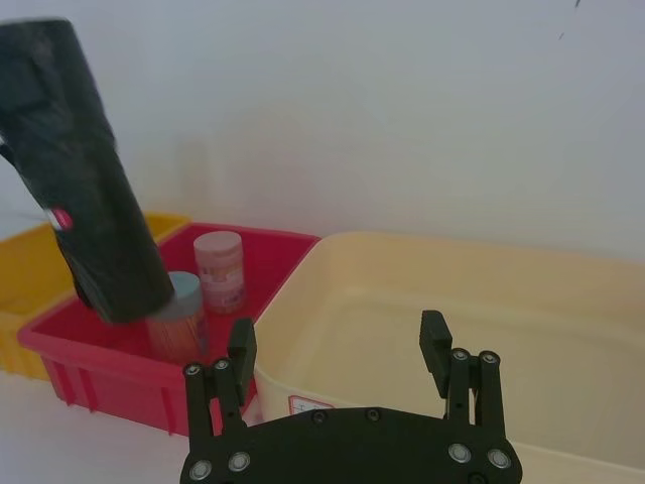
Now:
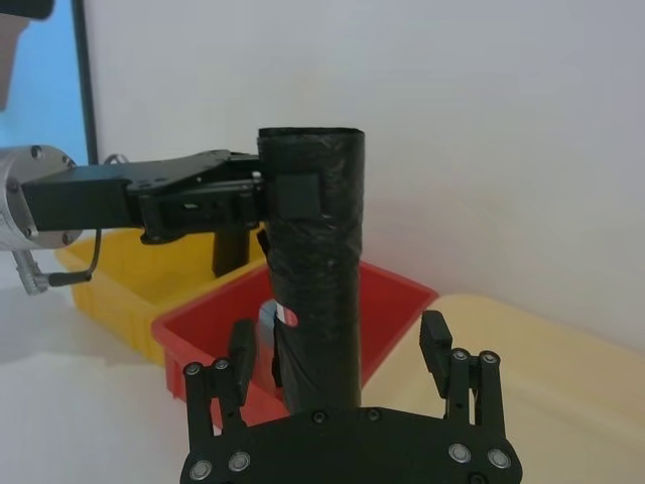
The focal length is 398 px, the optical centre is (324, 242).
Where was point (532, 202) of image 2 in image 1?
[379, 132]
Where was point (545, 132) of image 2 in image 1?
[372, 66]
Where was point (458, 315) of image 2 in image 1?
[340, 251]
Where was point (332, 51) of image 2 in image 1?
[162, 25]
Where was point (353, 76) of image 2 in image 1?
[190, 47]
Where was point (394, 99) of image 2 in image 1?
[235, 62]
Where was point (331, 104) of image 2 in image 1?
[176, 80]
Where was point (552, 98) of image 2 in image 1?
[369, 33]
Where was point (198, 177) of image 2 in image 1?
moved
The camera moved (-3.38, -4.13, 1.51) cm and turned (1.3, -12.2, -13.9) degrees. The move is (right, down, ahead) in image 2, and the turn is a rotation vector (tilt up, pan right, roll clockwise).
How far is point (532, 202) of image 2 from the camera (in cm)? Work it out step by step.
In image 1: (379, 132)
Lens distortion: small
Without the rotation = (379, 132) rotated by (-1.3, 12.2, 13.9) degrees = (494, 163)
Disparity in y = 163 - 202 = -39 px
Pixels from centre = 163 - 242 = -79 px
Depth = (focal length · move down - pixels from centre · move ahead) / disparity = (398 · (-4.13) - (-79) · 1.51) / (-39) = (-1643.74 - (-119.29)) / (-39) = -1524.45 / (-39) = 39.1 cm
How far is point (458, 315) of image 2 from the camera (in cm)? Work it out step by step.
In image 1: (340, 251)
Lens distortion: small
Without the rotation = (340, 251) rotated by (-1.3, 12.2, 13.9) degrees = (422, 275)
Disparity in y = 275 - 315 = -40 px
Pixels from centre = 275 - 242 = 33 px
Depth = (focal length · move down - pixels from centre · move ahead) / disparity = (398 · (-4.13) - 33 · 1.51) / (-40) = (-1643.74 - 49.83) / (-40) = -1693.57 / (-40) = 42.3 cm
